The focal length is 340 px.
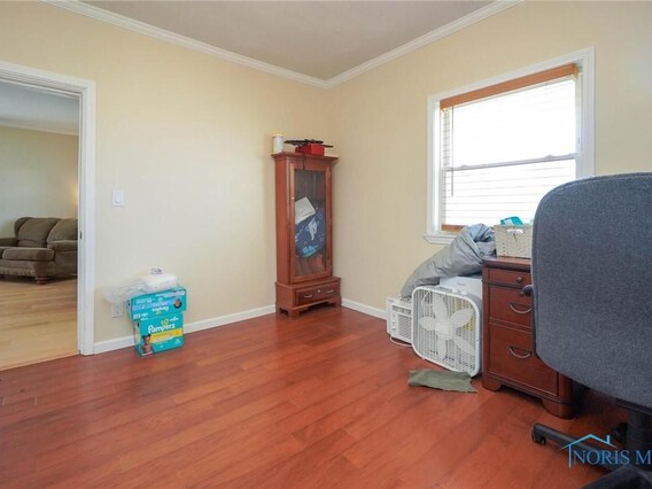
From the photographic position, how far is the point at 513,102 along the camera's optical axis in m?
2.43

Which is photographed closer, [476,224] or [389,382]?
[389,382]

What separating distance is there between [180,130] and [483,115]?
2.42 meters

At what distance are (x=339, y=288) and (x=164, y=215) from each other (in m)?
1.87

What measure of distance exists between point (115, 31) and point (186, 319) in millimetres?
2294

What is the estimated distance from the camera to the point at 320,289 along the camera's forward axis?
3531mm

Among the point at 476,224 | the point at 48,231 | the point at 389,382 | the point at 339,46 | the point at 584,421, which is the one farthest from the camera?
the point at 48,231

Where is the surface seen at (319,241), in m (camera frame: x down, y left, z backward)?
(-0.03, 0.07, -3.61)

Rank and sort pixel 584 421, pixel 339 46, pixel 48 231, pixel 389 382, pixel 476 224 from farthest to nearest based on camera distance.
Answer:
1. pixel 48 231
2. pixel 339 46
3. pixel 476 224
4. pixel 389 382
5. pixel 584 421

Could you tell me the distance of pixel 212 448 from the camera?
1492 millimetres

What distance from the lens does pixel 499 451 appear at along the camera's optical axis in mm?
1464

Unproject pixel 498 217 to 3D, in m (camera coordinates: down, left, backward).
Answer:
(-0.20, -1.28, -2.55)

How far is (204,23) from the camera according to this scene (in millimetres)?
2612

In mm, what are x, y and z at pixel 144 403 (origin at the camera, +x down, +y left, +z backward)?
(857, 981, -1839)

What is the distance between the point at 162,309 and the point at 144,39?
6.85ft

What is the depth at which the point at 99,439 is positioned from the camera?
154 centimetres

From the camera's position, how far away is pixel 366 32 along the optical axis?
2.77 m

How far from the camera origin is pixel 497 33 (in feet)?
8.00

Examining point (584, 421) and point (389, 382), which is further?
point (389, 382)

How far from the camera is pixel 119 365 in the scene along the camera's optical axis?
231 cm

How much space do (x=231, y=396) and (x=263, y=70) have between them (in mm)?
2919

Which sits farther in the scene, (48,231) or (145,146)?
(48,231)

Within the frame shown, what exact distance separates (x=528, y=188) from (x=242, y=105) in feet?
8.24
